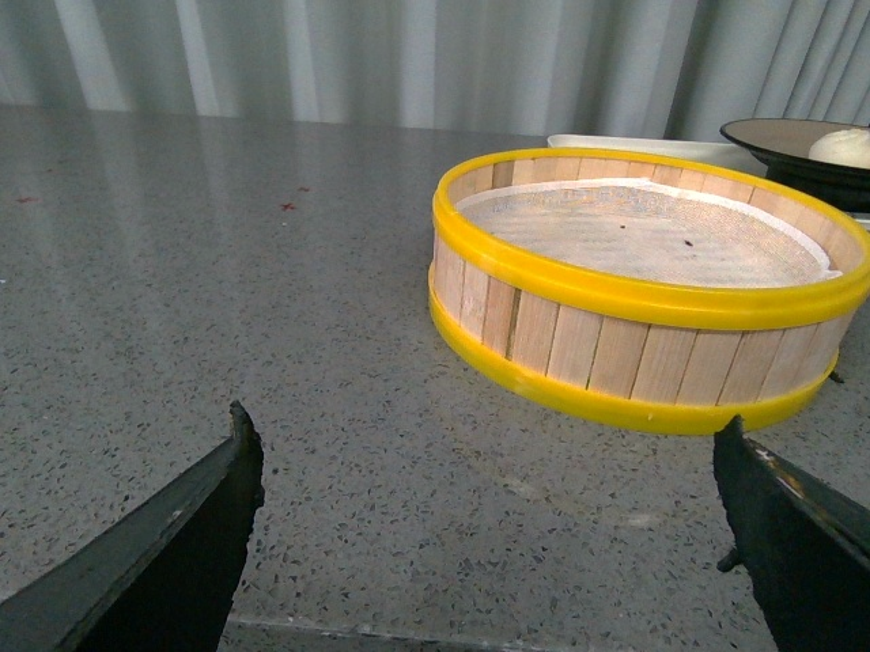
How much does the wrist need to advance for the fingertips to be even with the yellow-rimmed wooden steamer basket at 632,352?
Around 10.3 cm forward.
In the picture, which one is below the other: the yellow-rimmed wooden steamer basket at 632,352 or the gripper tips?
In the picture, the gripper tips are below the yellow-rimmed wooden steamer basket at 632,352.
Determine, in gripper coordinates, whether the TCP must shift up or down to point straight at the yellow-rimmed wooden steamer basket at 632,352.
It's down.
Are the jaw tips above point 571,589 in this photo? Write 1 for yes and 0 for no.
1.
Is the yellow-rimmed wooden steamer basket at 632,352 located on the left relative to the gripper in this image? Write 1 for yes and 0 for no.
0
